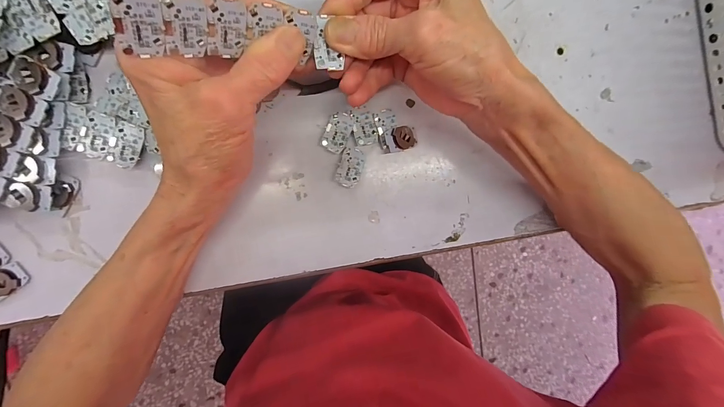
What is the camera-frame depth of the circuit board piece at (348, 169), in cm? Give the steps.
Edge pixels: (357, 146), (344, 187)
True size across the view ≈ 3.2 cm
Apparent size = √((357 − 344)² + (187 − 146)²) = 43 px
Focal length ≈ 320 px
Distance from the camera = focal length × true size ÷ apparent size = 320 × 3.2 ÷ 43 = 23.8 cm
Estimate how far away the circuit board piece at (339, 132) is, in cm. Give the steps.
Edge pixels: (349, 112), (333, 152)
True size across the view ≈ 3.3 cm
Apparent size = √((349 − 333)² + (152 − 112)²) = 43 px
Distance from the camera = focal length × true size ÷ apparent size = 320 × 3.3 ÷ 43 = 24.6 cm
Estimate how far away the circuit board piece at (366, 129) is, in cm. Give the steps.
Edge pixels: (362, 108), (368, 145)
True size across the view ≈ 2.8 cm
Apparent size = √((368 − 362)² + (145 − 108)²) = 37 px
Distance from the camera = focal length × true size ÷ apparent size = 320 × 2.8 ÷ 37 = 24.2 cm
